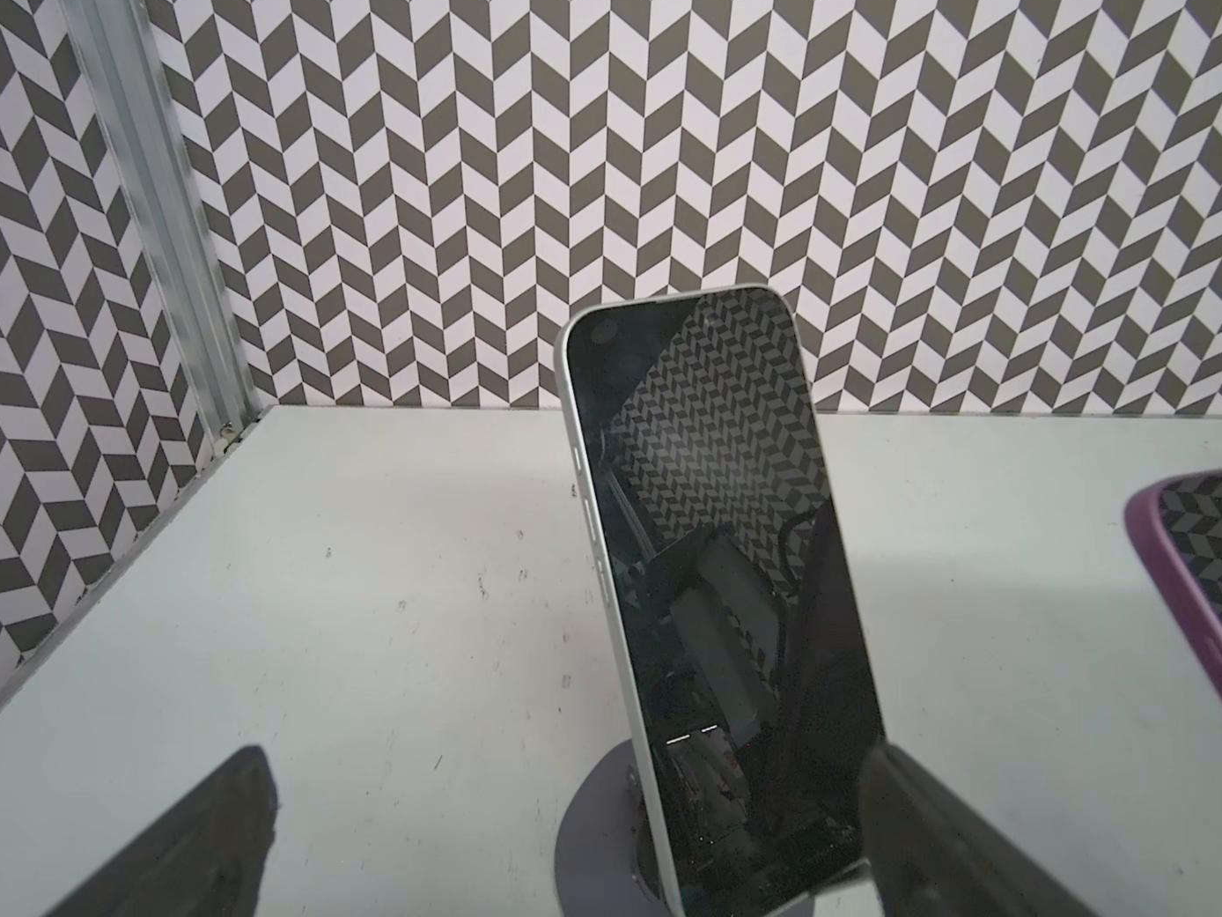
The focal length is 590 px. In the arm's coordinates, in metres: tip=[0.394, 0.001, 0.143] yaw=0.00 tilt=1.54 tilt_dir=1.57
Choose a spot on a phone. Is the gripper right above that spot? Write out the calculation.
Phone: pixel (705, 492)
Where the gripper would land: below the picture
Gap right in the picture ~ 0.042 m
Gap up in the picture ~ 0.073 m
Picture right, in the arm's axes = (cos(yaw), sin(yaw)) = (cos(0.00), sin(0.00)) = (1.000, 0.000)
Picture up, in the arm's axes = (-sin(yaw), cos(yaw)) = (0.000, 1.000)
Move = gap right * picture right + gap up * picture up = 0.042 * (1.000, 0.000) + 0.073 * (0.000, 1.000) = (0.042, 0.073) m
Target = tip + move = (0.394, 0.001) + (0.042, 0.073) = (0.436, 0.074) m
Length of the move = sqrt(0.042**2 + 0.073**2) = 0.084 m
Lined up (within 0.02 m)? 0.084 >= 0.02, so no
